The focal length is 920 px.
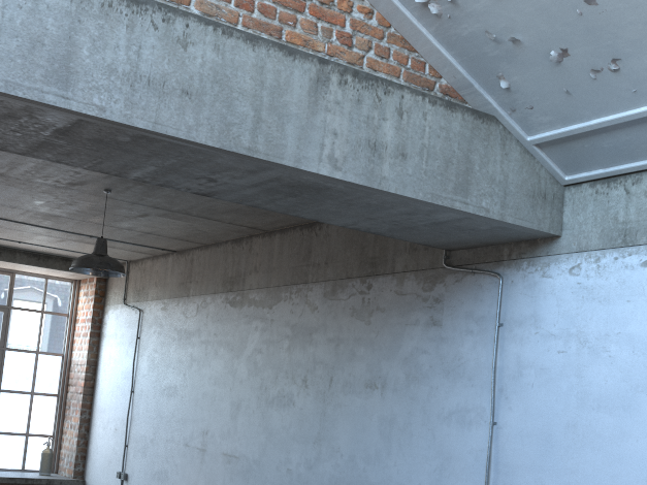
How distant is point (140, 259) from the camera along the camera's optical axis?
12184mm

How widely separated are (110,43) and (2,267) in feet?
30.2

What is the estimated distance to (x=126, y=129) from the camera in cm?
461

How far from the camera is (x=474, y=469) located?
256 inches

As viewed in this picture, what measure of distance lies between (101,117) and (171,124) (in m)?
0.37

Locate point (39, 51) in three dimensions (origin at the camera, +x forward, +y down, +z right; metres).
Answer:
(4.30, -0.90, -1.33)

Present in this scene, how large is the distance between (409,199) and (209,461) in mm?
5169

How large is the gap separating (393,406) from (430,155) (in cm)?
252

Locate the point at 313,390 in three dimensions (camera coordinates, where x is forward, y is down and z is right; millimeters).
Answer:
(8334, 1359, -95)

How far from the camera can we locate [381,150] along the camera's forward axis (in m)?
5.43

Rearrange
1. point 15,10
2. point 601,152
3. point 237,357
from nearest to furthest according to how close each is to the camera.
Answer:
point 15,10
point 601,152
point 237,357

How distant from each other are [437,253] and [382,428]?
4.92 ft

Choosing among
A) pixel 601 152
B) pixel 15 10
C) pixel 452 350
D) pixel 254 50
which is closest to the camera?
pixel 15 10

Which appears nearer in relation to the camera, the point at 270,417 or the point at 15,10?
the point at 15,10

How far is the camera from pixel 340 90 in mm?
5296

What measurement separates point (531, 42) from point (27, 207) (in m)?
5.90

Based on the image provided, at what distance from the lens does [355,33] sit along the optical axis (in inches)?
218

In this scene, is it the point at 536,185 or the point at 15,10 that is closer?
the point at 15,10

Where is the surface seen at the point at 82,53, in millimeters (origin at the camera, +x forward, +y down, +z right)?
(4424, -910, -1163)

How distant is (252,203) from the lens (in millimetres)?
6062

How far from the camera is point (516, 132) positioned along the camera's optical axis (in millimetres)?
6036

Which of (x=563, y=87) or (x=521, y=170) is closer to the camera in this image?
(x=563, y=87)

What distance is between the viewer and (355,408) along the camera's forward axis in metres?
7.77
